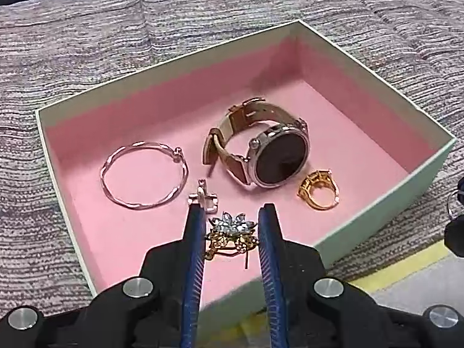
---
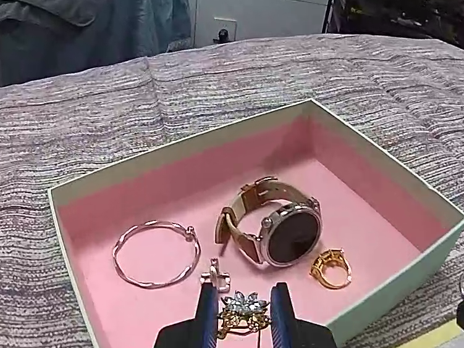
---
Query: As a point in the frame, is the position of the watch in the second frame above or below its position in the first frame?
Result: below
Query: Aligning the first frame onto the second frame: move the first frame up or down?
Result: down
